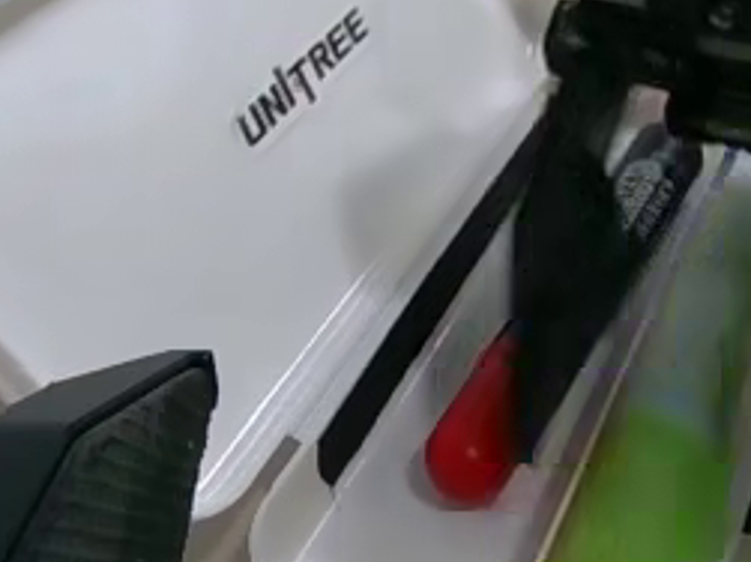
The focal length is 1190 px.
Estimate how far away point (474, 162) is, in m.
0.285
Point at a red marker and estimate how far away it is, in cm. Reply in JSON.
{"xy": [474, 437], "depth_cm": 21.2}
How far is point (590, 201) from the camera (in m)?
0.208
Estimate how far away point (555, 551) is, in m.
0.201
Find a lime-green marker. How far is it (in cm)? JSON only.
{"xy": [665, 425], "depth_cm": 21.5}
